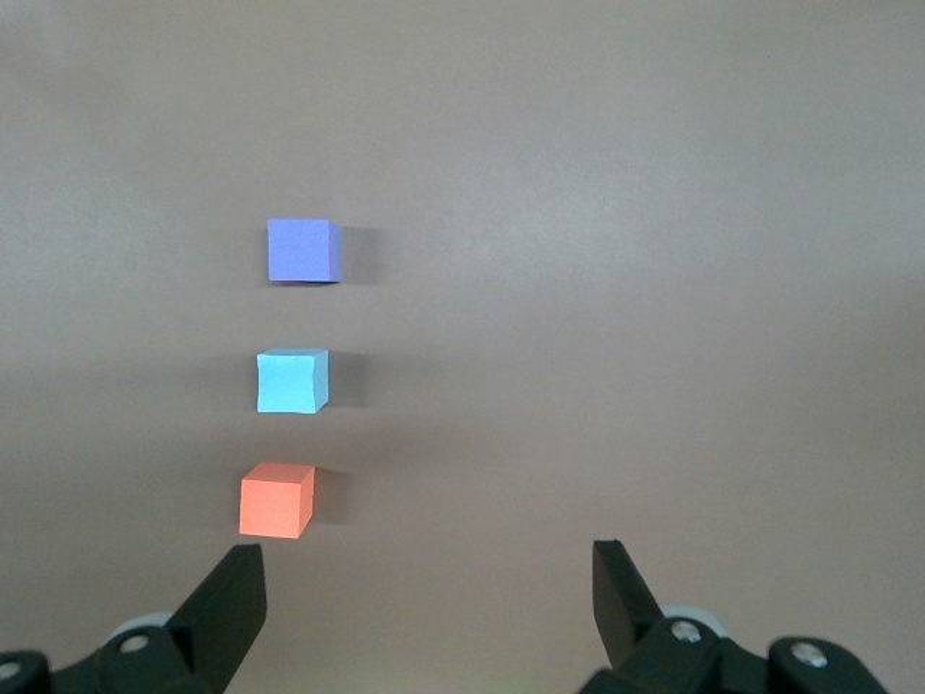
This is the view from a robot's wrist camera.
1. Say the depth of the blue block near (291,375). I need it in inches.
The distance between the lens and the blue block near (291,375) is 21.9 inches.
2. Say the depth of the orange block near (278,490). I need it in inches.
The distance between the lens and the orange block near (278,490) is 22.7 inches.
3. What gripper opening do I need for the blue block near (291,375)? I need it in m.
The blue block near (291,375) has a width of 0.068 meters.
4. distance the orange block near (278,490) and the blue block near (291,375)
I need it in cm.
From the orange block near (278,490) to the blue block near (291,375) it is 12.4 centimeters.
